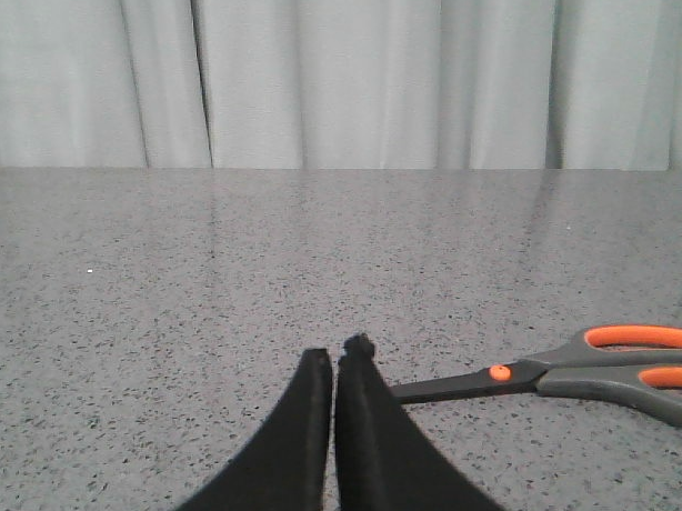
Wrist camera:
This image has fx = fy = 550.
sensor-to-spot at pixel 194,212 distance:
19.4 inches.
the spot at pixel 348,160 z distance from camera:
25.6 inches.
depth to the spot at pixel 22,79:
22.7 inches.
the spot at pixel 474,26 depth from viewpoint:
23.6 inches.
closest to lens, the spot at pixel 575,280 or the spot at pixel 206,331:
The spot at pixel 206,331.
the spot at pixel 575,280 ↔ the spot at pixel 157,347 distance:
10.9 inches.
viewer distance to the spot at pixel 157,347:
11.7 inches.
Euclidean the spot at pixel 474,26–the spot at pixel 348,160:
8.0 inches.
